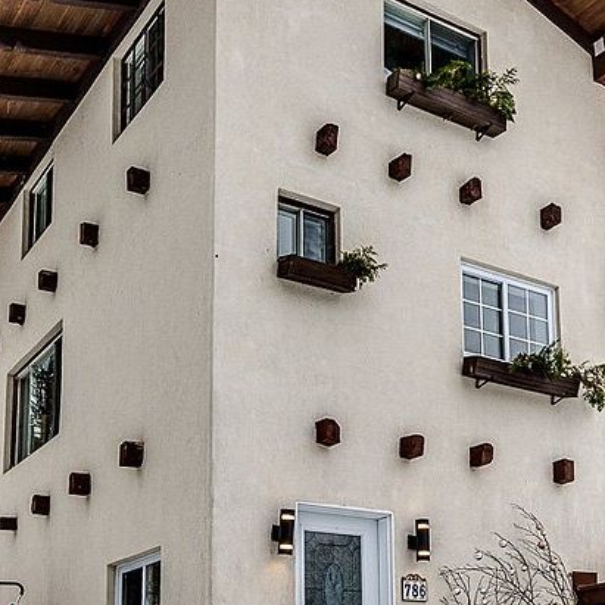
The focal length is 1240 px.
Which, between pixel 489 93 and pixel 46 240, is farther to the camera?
pixel 46 240

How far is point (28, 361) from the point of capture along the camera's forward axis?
1332 centimetres

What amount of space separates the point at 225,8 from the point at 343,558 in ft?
13.9

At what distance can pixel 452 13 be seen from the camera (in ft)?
36.3

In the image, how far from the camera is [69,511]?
11.0 metres

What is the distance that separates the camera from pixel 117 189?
11.0m

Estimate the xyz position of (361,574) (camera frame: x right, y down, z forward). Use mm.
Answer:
(442, 2042, 9272)

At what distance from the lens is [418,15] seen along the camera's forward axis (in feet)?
35.8

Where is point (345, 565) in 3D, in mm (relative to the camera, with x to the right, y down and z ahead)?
(318, 1961, 9209)

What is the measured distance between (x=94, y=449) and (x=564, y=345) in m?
4.22

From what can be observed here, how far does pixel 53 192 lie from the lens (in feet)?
41.9

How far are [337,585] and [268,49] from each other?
411 centimetres

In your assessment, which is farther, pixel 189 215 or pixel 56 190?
pixel 56 190

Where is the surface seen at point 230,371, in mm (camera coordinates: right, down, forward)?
(-503, 485, 8737)

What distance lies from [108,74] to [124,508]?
4155 mm

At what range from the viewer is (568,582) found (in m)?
10.3

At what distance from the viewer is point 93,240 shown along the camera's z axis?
1120cm

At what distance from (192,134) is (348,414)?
2445 millimetres

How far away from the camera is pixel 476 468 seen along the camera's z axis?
996 centimetres

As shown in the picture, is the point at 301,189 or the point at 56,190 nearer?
the point at 301,189

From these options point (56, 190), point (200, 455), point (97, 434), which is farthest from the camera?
point (56, 190)

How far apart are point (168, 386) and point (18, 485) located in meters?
4.31

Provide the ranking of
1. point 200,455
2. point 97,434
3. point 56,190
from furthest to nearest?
point 56,190 → point 97,434 → point 200,455
